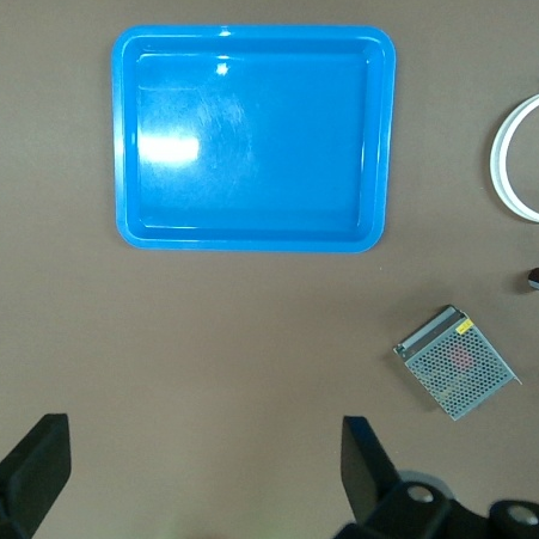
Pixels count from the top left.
The blue tray is roughly 334 mm across.
